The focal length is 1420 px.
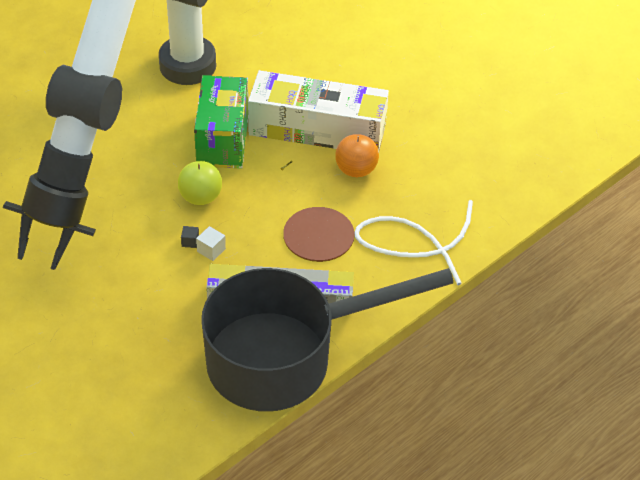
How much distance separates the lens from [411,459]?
286.5 cm

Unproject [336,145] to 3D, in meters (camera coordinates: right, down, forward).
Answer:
(0.025, -0.145, 2.190)

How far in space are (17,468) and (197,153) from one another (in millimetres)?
574

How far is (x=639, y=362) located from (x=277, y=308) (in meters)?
1.314

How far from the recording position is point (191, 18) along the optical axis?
220.5cm

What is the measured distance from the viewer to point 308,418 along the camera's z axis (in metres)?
2.925

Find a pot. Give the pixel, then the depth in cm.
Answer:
(281,333), 195.3 cm

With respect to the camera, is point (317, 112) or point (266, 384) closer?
point (266, 384)

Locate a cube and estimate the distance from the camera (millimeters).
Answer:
(211, 243), 2025 millimeters

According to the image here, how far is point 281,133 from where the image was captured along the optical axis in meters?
2.194

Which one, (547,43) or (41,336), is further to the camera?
(547,43)

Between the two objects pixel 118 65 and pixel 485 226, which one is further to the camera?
pixel 118 65

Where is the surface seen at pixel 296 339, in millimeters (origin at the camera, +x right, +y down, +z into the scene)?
(-32, 136, 1947)

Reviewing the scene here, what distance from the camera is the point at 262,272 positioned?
1912mm

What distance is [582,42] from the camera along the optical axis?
7.790 feet

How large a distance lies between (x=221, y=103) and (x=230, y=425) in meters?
0.533

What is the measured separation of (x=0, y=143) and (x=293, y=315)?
566 mm

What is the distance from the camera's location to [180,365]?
1.918 metres

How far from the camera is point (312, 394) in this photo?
189.1 centimetres
